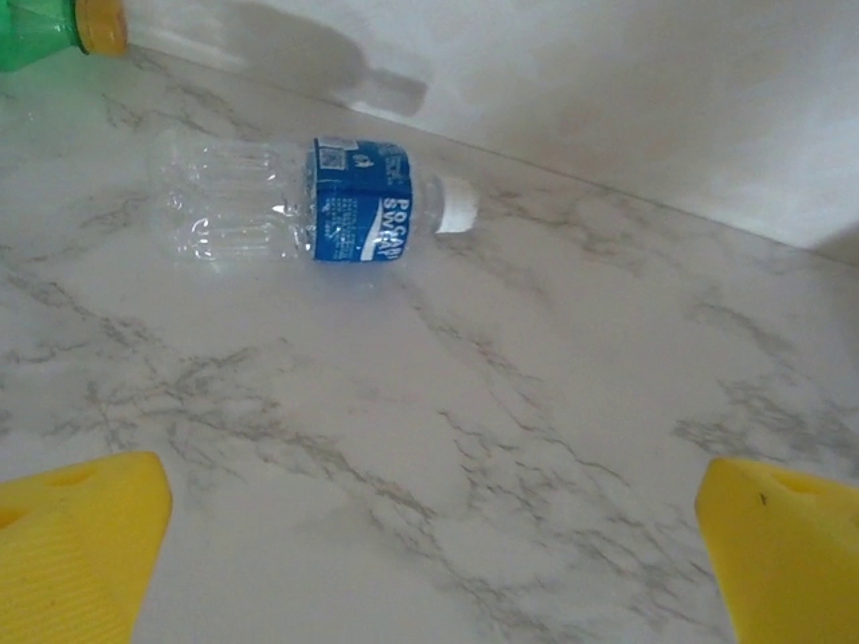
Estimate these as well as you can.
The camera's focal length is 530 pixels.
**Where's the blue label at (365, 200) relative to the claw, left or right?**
Left

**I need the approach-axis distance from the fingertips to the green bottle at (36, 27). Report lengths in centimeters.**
22.9cm

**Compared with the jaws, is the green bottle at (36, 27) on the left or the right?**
Left

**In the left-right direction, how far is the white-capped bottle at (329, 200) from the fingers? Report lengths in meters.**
Left 0.051m

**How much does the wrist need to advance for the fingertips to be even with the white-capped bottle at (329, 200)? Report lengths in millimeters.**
176mm

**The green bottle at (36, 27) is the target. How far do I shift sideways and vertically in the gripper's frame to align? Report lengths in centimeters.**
Left 20.2cm; up 7.1cm

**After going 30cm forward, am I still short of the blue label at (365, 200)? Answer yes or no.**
No

